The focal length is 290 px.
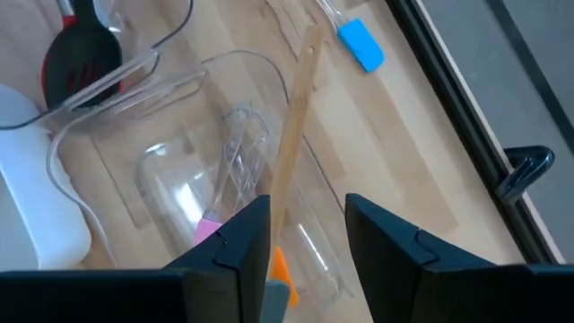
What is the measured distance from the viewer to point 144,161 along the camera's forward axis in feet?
0.971

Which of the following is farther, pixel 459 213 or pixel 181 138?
pixel 459 213

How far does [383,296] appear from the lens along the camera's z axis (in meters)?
0.078

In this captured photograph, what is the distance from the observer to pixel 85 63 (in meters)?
0.263

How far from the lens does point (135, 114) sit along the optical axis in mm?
299

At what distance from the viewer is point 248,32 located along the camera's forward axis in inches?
12.64

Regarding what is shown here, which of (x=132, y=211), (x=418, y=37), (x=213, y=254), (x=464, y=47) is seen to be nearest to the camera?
(x=213, y=254)

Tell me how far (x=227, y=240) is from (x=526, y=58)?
1.770m

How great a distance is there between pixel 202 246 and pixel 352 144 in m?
0.273

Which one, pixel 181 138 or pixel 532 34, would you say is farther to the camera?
pixel 532 34

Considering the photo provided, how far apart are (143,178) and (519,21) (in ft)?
5.786

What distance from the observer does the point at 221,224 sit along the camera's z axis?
0.295 meters

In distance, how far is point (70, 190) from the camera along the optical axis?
27.5 cm

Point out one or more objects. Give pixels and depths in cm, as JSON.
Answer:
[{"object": "wooden handle", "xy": [296, 126], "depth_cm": 22.2}]

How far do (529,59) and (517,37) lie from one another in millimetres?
117

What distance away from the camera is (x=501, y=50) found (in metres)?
1.329

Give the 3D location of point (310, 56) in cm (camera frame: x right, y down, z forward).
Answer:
(1.8, -7.4, 21.0)

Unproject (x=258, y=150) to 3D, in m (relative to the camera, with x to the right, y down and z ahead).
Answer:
(-0.029, -0.010, 0.310)
